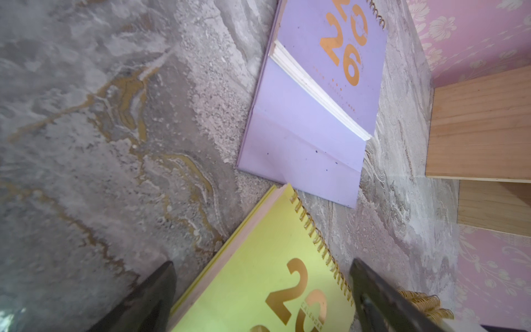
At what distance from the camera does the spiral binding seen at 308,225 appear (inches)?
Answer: 5.7in.
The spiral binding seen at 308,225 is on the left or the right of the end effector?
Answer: I'm going with right.
